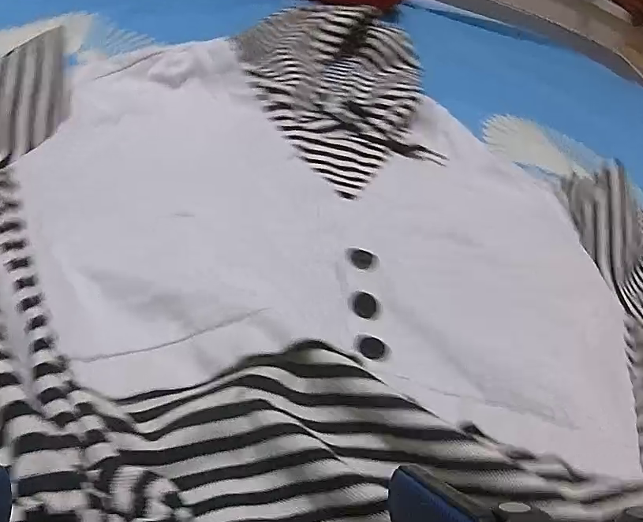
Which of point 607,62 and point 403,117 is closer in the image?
point 403,117

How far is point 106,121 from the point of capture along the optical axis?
0.466 meters

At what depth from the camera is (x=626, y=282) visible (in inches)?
20.17

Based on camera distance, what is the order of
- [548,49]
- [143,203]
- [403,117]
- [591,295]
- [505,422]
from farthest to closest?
1. [548,49]
2. [403,117]
3. [591,295]
4. [143,203]
5. [505,422]

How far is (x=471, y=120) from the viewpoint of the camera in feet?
2.295

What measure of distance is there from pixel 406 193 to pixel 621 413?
0.252 meters

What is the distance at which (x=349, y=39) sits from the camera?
2.285ft

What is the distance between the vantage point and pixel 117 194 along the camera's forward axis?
1.302ft

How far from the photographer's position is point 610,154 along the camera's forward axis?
787 millimetres

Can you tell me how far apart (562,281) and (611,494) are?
0.201 meters

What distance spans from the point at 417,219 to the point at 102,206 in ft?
0.808

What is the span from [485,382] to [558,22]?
56.86 inches

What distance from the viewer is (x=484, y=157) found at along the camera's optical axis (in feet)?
1.984

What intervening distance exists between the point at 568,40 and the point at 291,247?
1272 mm

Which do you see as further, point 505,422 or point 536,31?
point 536,31

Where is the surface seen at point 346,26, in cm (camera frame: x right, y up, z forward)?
(4.1, 29.7, 70.6)

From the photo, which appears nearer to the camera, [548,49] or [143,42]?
[143,42]

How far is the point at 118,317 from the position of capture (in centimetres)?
30.9

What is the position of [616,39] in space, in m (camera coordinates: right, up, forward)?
(0.884, 0.655, 1.478)

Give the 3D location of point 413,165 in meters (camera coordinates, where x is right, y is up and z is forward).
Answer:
(0.088, 0.089, 0.543)

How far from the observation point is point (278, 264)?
382 mm

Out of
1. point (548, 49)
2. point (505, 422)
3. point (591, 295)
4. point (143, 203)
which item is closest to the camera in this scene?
point (505, 422)

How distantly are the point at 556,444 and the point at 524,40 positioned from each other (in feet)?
3.441
